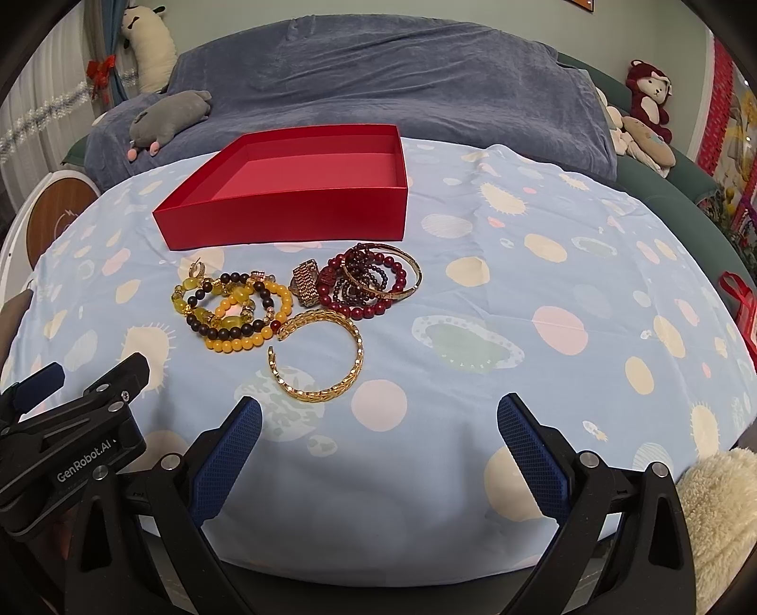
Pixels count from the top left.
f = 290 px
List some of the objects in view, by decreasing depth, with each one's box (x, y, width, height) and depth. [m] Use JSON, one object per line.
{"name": "red box", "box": [153, 124, 255, 126], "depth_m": 0.322}
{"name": "dark red bead bracelet", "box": [316, 244, 91, 76], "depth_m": 0.196}
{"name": "gold bangle", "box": [268, 309, 96, 94], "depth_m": 0.185}

